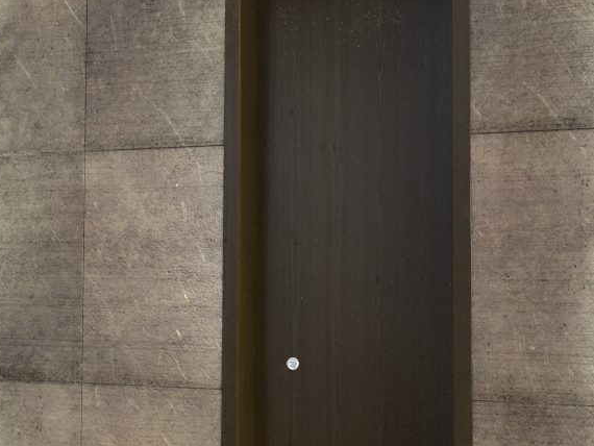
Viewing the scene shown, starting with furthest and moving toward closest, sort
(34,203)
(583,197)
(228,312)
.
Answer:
(34,203) → (228,312) → (583,197)

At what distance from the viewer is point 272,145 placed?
401cm

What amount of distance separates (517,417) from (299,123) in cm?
149

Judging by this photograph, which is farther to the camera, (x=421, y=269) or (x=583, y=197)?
(x=421, y=269)

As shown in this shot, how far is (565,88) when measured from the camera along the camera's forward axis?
3483mm

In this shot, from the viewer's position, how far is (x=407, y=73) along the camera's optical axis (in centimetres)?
388

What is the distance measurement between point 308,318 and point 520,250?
0.94m

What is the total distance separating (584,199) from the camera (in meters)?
3.44

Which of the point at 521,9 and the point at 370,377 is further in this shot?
the point at 370,377

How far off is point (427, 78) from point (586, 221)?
2.91ft

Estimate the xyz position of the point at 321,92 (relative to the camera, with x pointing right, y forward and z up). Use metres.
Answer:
(0.10, 3.97, 0.56)

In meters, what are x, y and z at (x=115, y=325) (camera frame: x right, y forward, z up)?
(-0.78, 3.89, -0.44)

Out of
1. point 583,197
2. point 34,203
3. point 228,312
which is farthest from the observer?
point 34,203

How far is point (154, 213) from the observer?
3.88 metres

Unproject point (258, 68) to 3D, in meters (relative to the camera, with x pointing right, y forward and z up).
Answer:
(-0.17, 4.05, 0.67)

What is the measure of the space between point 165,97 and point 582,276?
5.94 feet

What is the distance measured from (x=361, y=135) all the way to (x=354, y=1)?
1.88 ft

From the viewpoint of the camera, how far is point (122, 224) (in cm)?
391

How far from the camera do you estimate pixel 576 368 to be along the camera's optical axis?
11.2 ft

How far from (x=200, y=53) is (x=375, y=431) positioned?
1.73 metres

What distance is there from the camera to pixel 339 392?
386cm

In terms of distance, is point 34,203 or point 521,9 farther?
point 34,203

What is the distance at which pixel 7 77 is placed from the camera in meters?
4.11
